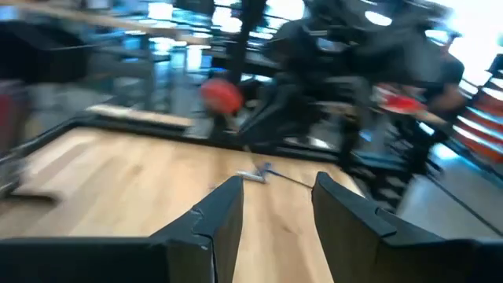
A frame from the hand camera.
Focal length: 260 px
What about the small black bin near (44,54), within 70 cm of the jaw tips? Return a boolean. True
